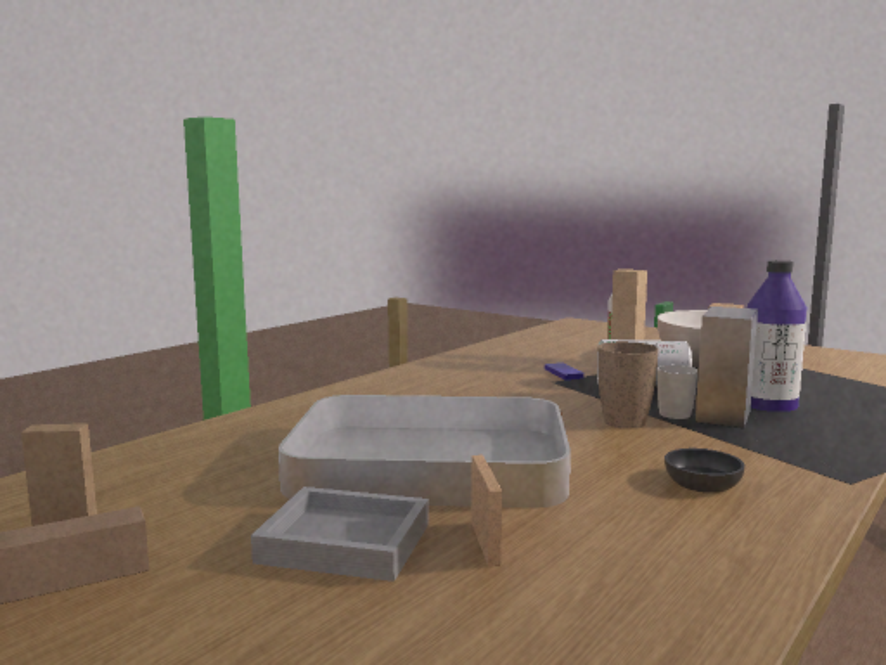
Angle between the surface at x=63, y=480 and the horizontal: 90°
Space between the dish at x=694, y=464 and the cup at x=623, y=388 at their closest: 12.3 centimetres
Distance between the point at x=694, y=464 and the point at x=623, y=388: 14.1 centimetres
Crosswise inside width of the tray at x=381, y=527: 8.0 centimetres
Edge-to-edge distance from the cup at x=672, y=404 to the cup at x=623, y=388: 2.0 centimetres
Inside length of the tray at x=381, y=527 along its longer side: 9.7 centimetres
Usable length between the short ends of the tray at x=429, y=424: 26.5 centimetres
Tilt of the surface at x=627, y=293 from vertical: 0°
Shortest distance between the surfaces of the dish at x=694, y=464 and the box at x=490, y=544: 19.7 centimetres
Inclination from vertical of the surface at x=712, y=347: 0°
